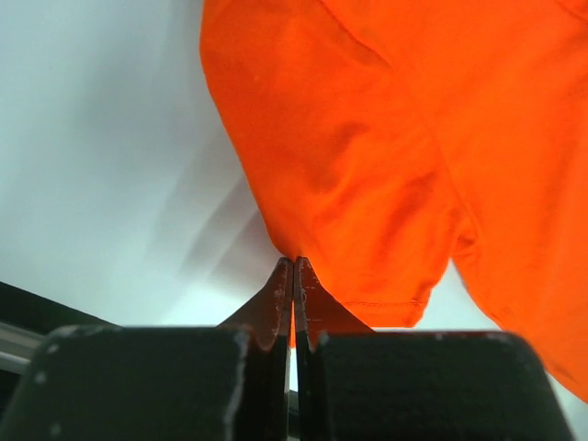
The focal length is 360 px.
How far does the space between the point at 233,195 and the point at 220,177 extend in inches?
0.42

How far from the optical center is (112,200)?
0.530ft

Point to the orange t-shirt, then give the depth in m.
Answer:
(385, 138), 0.179 m

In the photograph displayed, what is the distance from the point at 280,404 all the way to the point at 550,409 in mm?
43

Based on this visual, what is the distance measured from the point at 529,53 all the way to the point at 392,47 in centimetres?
8.1

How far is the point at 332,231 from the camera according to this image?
18.5 cm

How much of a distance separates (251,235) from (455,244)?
128 millimetres

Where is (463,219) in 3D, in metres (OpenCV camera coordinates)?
(0.101, -0.002, 0.215)

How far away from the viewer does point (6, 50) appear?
131 mm

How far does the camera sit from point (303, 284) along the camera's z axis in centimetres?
10.9

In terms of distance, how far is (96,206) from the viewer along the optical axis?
0.161m

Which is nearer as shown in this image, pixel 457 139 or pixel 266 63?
pixel 266 63

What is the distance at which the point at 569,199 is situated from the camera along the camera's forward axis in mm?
228

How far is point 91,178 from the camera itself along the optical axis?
0.155 meters

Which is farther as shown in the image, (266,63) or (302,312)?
(266,63)

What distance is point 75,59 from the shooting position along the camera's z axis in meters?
0.137

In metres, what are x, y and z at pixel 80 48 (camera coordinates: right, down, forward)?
(-0.084, -0.068, 0.137)

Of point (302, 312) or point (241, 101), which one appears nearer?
point (302, 312)
